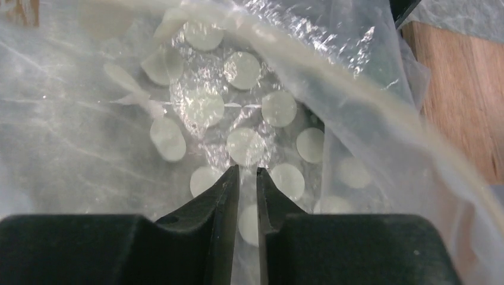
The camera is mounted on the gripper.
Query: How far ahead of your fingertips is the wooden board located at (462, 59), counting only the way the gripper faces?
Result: about 17.1 cm
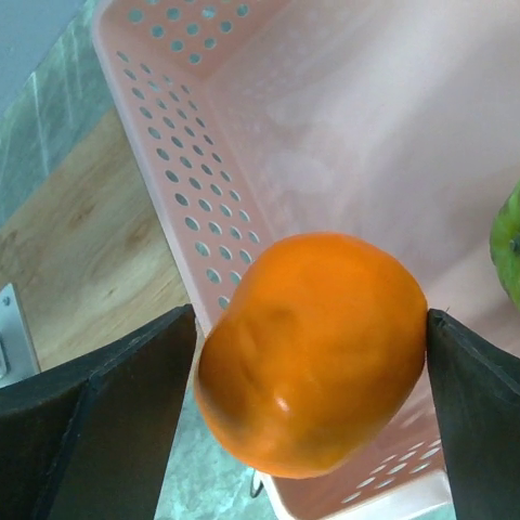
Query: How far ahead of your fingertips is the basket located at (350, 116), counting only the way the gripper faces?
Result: about 15.6 cm
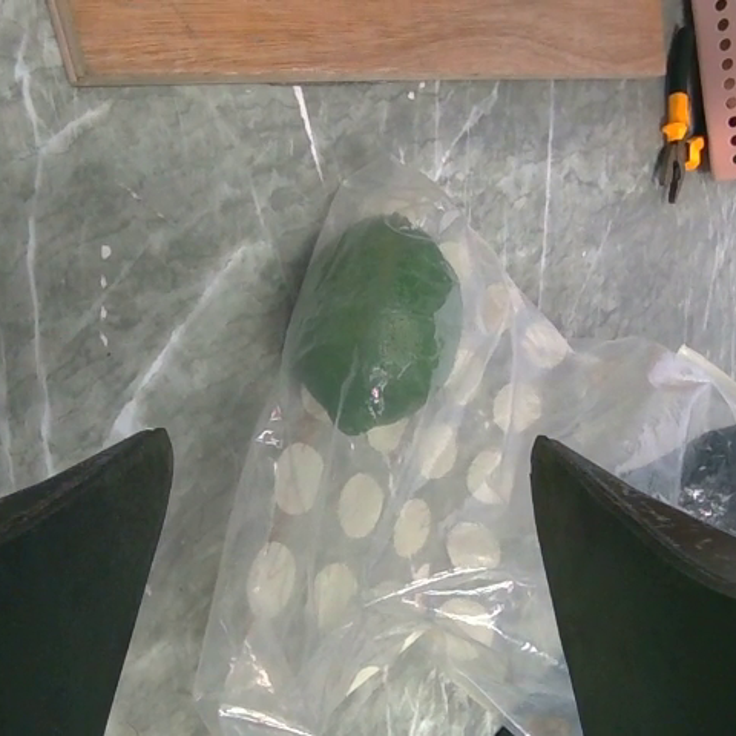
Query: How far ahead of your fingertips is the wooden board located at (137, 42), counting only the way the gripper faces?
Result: about 13.6 cm
